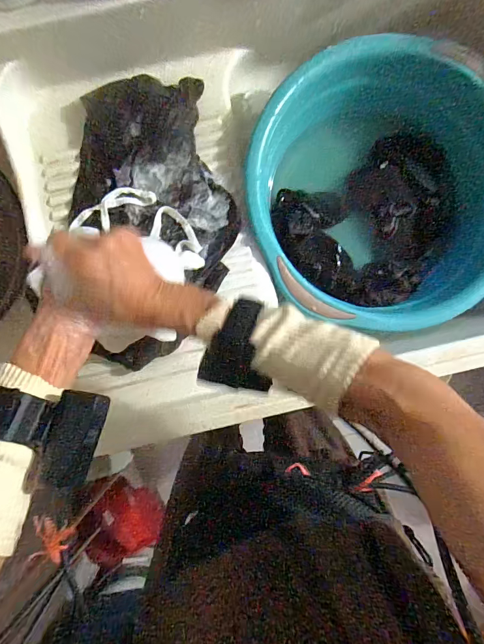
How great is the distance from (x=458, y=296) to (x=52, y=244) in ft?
1.693

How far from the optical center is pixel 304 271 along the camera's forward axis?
0.573m

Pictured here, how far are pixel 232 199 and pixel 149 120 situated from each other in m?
0.162

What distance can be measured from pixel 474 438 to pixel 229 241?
35.2 centimetres

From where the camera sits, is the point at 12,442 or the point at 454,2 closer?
the point at 12,442

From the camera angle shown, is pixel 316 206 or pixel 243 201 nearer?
pixel 243 201

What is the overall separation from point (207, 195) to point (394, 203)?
304mm

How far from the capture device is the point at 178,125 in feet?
1.644

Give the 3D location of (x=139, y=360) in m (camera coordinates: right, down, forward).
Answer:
(-0.129, 0.048, 0.456)

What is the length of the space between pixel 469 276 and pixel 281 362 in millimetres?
388

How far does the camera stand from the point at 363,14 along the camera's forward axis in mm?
500

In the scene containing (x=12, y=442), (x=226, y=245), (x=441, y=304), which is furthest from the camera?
(x=441, y=304)

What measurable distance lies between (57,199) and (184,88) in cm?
23.3

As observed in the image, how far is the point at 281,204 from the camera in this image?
22.83 inches

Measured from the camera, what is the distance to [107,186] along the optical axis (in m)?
0.499

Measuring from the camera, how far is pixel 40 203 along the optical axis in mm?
498

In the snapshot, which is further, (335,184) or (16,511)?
(335,184)

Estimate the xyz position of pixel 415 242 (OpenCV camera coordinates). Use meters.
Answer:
(0.273, -0.126, 0.570)

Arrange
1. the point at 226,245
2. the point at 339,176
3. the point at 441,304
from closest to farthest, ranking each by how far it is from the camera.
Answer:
1. the point at 226,245
2. the point at 441,304
3. the point at 339,176

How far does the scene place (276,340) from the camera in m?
0.283

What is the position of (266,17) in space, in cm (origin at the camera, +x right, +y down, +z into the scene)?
(3.2, -40.0, 47.7)

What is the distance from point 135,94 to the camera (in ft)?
1.634

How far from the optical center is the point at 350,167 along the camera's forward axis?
1.924ft
